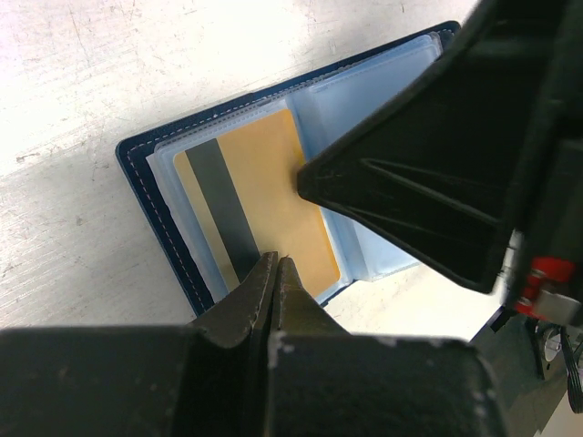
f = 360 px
[request] how much to nudge the hand left or right for the tan-gold credit card
Use cm. Tell me briefly.
[reply] 1.5 centimetres left, more or less.
[request] how much to nudge the hand left or right for the card holder seen at (326, 106)
Use cm. Tell me briefly.
[reply] 1.9 centimetres right, more or less.
[request] Ignoring left-right and up-down, how far ahead of the fingers along the gripper's pointing direction is the card holder seen at (326, 106), in cm? Tell me briefly.
[reply] About 4.9 centimetres.
